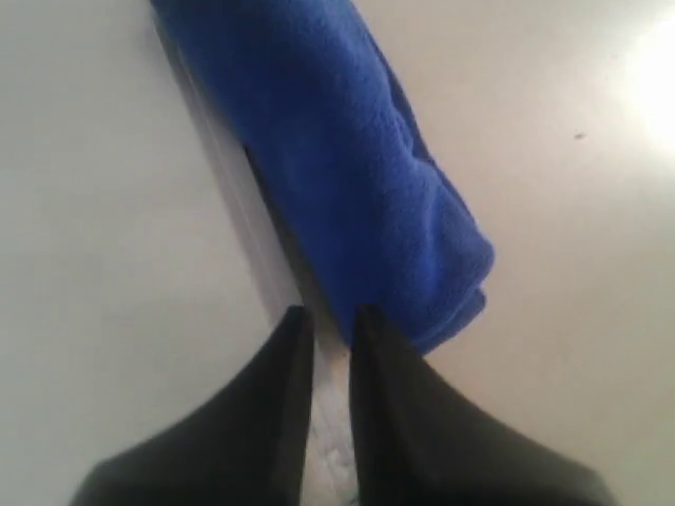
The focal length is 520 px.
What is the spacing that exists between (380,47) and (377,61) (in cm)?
4.9

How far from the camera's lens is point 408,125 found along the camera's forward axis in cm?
21.2

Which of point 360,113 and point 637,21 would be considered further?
point 637,21

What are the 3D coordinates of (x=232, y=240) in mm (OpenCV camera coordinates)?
(-37, 4, 188)

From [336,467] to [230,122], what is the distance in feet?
0.436

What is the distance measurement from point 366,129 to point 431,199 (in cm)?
3.7

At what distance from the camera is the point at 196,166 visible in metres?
0.185

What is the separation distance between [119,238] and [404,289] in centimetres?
9.5

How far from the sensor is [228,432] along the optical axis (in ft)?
0.228

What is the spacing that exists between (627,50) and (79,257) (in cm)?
31.0

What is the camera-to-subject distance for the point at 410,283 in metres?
0.174

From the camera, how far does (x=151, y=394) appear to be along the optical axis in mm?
169

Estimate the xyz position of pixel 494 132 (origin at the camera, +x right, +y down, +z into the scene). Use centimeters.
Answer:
(7.7, -4.7, 25.2)

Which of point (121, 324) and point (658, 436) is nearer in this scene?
point (121, 324)

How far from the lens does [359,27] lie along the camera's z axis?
7.29 inches

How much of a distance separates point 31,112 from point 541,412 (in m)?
0.241

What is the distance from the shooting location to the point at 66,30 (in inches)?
6.74

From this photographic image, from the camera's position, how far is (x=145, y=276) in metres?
0.173

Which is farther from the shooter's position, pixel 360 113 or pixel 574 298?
pixel 574 298

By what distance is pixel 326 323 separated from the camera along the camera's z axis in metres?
0.201

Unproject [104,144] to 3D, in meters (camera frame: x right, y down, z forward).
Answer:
(-0.076, -0.028, 0.172)
